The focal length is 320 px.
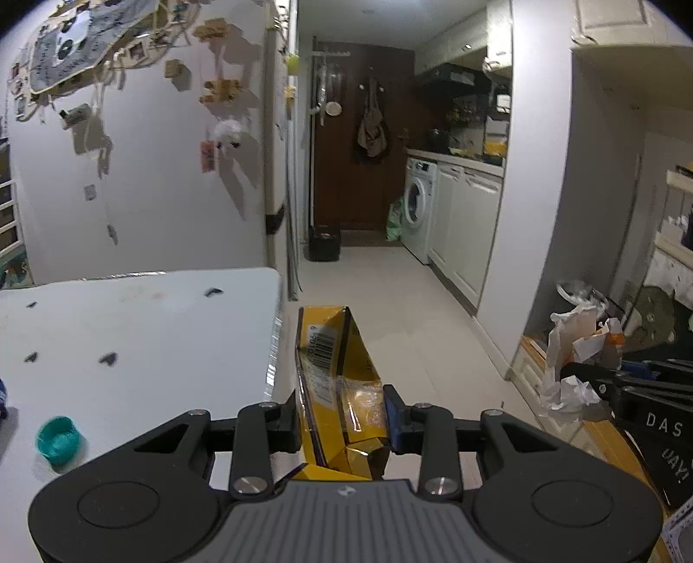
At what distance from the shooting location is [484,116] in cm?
208.3

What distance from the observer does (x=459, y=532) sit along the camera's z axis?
0.151 feet

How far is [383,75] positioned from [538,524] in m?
3.387

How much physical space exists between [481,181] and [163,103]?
1.588 metres

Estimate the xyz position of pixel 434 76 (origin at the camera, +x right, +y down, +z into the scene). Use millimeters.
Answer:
(721, -1973, 2027)

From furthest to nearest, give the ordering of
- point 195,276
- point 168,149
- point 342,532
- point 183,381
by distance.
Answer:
point 168,149
point 195,276
point 183,381
point 342,532

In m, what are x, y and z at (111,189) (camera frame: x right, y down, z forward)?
(-0.832, -0.454, 0.858)

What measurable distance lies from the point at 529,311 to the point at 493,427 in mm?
1389

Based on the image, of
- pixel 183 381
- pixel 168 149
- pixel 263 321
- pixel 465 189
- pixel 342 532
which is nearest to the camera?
pixel 342 532

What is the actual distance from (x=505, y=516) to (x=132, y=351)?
409 mm

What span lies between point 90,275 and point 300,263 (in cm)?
169.0

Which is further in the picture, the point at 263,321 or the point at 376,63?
the point at 376,63

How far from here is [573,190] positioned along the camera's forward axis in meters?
0.948

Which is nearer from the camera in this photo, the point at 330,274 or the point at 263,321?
the point at 263,321

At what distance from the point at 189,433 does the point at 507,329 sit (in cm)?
158.7

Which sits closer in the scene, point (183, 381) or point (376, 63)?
point (183, 381)

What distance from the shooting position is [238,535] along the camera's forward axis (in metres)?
0.045

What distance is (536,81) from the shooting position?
3.008ft

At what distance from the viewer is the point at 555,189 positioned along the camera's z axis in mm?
996

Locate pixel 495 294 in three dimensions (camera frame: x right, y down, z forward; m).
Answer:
(0.771, -0.116, 1.538)

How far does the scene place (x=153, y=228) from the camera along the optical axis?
0.963m

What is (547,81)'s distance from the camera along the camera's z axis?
0.851 meters

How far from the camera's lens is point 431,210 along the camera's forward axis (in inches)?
92.44
